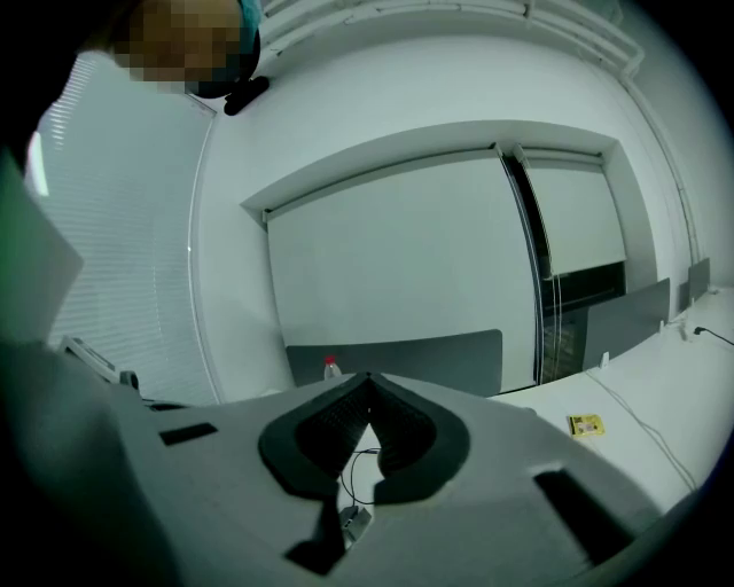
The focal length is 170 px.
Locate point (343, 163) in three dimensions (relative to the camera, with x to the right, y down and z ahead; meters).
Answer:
(-0.115, -0.572, 0.673)

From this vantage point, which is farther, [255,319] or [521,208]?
[255,319]

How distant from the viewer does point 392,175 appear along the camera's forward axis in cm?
69.3

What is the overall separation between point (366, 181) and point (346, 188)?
0.100 m

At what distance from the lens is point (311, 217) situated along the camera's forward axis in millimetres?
815

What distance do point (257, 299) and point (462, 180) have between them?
1139mm

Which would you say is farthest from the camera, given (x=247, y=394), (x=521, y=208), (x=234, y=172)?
(x=234, y=172)

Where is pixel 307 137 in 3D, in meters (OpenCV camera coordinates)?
(-0.296, -0.743, 0.649)

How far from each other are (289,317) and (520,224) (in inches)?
46.37

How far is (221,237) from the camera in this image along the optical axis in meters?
0.676

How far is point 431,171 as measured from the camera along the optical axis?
646mm

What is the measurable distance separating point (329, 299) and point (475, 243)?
67.9 centimetres

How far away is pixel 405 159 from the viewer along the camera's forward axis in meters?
0.683

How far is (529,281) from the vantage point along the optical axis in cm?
55.6

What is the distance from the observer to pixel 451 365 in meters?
0.485

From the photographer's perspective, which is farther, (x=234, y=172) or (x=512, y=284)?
(x=234, y=172)

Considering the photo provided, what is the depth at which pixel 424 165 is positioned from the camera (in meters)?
0.652
